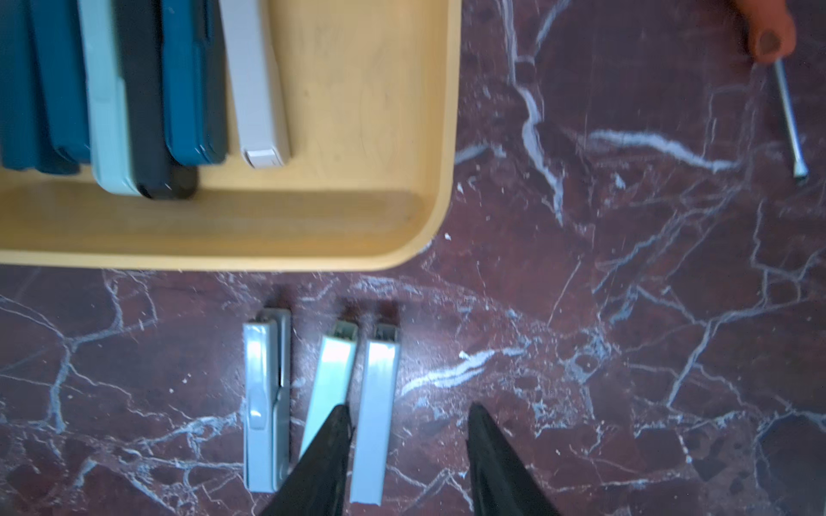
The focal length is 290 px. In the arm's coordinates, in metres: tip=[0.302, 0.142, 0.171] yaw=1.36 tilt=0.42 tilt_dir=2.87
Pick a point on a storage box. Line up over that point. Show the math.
Storage box: pixel (447, 134)
Spot straight below the gripper: (403, 307)
Offset right in the picture ≈ 0.027 m
Offset up in the picture ≈ 0.115 m
Picture right, in the arm's axes = (cos(yaw), sin(yaw)) = (cos(1.36), sin(1.36)) = (0.209, 0.978)
Picture up, in the arm's axes = (-sin(yaw), cos(yaw)) = (-0.978, 0.209)
Move = offset right * picture right + offset up * picture up = 0.027 * (0.209, 0.978) + 0.115 * (-0.978, 0.209) = (-0.107, 0.050) m
Goal = tip + move = (0.302, 0.142) + (-0.107, 0.050) = (0.195, 0.192) m
Distance to move = sqrt((-0.107)^2 + 0.050^2) = 0.118 m
Lined up before moving (within 0.02 m)? 0.118 >= 0.02, so no
